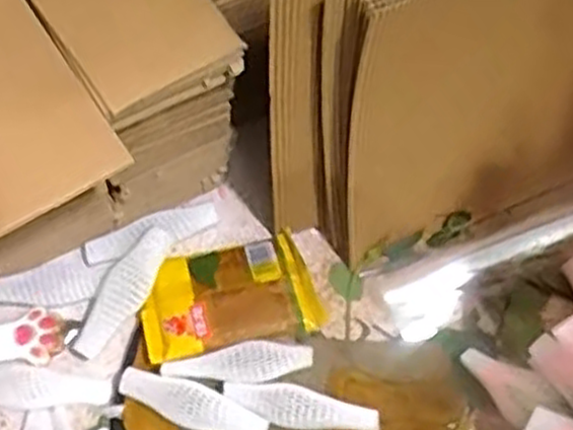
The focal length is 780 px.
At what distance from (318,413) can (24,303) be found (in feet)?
0.646

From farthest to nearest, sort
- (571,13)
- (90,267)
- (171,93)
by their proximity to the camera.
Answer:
(90,267)
(571,13)
(171,93)

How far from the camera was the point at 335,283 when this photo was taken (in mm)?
527

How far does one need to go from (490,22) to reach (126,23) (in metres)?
0.246

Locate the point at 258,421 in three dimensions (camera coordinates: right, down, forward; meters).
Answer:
(-0.017, 0.121, 0.452)

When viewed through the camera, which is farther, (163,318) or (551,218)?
(551,218)

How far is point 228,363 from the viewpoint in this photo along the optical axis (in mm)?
463

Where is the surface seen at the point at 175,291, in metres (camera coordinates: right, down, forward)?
(-0.070, 0.048, 0.487)

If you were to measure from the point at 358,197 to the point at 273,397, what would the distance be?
0.431ft

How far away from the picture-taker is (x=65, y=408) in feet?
1.501

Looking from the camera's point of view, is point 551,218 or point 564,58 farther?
point 551,218

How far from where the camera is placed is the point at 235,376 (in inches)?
18.22

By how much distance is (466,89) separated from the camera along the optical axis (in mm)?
460

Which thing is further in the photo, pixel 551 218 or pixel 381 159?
pixel 551 218

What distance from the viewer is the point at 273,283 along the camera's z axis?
0.492 meters

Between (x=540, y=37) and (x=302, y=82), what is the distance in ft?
0.482

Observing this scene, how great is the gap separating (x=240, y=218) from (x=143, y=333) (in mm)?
113

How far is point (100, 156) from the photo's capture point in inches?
14.70

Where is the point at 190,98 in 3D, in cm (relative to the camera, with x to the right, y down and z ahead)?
(-5.3, -6.4, 42.7)

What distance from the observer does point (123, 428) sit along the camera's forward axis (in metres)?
0.455

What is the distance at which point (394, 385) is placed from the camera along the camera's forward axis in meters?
0.475

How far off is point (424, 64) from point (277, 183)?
0.126 m

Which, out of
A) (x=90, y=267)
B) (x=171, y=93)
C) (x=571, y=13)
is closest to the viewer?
(x=171, y=93)
